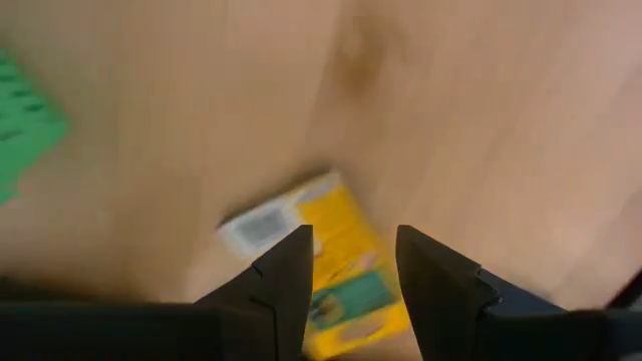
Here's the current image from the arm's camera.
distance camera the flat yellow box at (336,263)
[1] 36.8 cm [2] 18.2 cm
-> [2]
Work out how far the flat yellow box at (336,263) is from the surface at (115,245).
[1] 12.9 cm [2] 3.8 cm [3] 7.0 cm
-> [1]
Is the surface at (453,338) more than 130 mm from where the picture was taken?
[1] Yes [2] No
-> [2]
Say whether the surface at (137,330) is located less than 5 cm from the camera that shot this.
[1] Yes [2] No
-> [1]
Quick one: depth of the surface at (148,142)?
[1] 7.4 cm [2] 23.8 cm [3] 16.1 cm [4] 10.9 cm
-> [3]
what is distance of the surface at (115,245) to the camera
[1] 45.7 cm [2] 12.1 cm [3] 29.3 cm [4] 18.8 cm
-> [4]
